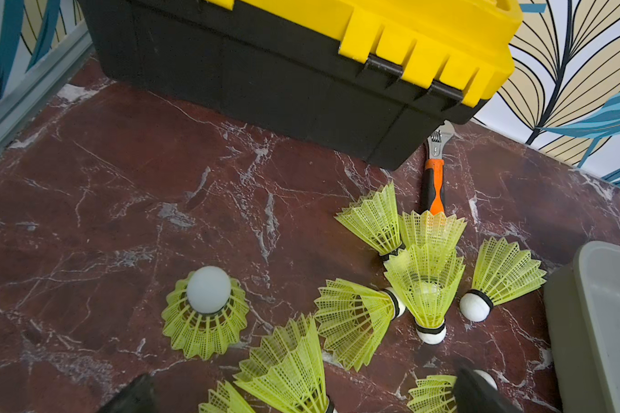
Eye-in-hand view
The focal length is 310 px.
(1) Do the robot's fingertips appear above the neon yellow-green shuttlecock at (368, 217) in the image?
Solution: No.
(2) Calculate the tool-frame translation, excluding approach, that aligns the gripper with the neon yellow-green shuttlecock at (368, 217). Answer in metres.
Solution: The gripper should go 0.057 meters right and 0.041 meters down.
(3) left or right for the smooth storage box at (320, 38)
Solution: Should be right.
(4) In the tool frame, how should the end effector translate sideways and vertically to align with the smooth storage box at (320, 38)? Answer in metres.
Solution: Aligning the claw with the smooth storage box at (320, 38) in the gripper's frame takes 0.011 meters right and 0.093 meters up.
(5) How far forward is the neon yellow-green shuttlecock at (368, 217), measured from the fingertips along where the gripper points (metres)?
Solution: 0.182 meters along the approach axis.
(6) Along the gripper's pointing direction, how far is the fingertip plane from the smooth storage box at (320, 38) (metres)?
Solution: I'd say 0.193 meters.
